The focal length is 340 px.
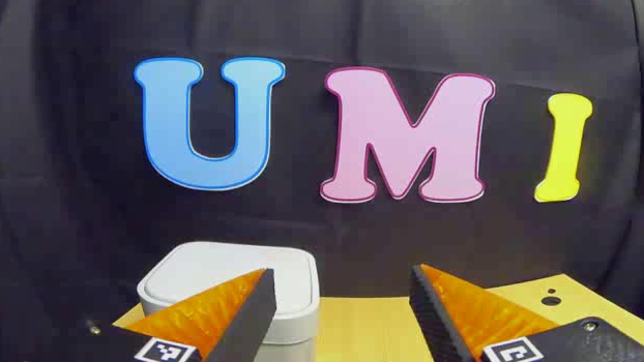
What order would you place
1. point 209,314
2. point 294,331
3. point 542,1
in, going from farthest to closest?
point 542,1 > point 294,331 > point 209,314

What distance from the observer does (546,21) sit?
568 millimetres

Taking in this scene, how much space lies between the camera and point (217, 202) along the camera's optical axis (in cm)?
71.1

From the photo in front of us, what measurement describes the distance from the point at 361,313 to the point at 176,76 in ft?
2.418

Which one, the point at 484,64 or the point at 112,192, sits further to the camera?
the point at 112,192

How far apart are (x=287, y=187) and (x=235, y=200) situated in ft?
0.396

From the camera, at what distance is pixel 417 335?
2.084 feet

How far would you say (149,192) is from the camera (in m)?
0.708

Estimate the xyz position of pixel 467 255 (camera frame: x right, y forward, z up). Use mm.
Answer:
(343, 733, -220)

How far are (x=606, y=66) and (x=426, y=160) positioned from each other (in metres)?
0.599

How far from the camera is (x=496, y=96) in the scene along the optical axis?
2.031 ft

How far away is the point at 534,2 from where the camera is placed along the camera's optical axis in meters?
0.558

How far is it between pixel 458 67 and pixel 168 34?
2.085ft

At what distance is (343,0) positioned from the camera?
1.923 feet

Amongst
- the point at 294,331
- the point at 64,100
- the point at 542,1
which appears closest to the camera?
the point at 294,331

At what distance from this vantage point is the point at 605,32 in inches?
22.07

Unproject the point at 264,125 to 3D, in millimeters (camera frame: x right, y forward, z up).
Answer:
(-117, 655, 125)

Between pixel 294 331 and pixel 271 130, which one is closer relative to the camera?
pixel 294 331

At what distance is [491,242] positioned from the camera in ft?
2.363

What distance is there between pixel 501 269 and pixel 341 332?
437 millimetres

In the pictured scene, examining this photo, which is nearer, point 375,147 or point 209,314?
point 209,314

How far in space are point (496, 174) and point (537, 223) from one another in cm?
21.6

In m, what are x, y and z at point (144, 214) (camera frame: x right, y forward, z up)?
(-0.429, 0.726, -0.112)
